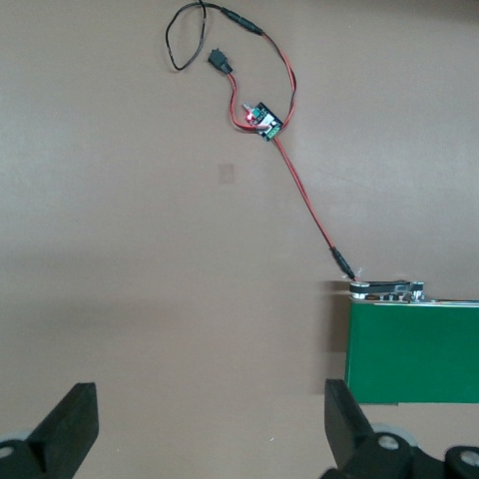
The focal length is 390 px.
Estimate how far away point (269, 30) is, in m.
0.565
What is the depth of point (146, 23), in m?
0.554
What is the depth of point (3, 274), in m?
0.582
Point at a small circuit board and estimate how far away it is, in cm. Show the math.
Pixel: (259, 115)
Edges: (245, 103), (276, 134)
Size in pixels = √((276 − 245)² + (134 − 103)²) = 44 px
True size ≈ 6.4 cm
Depth = focal length × true size / size in pixels = 390 × 6.4 / 44 = 56.7 cm
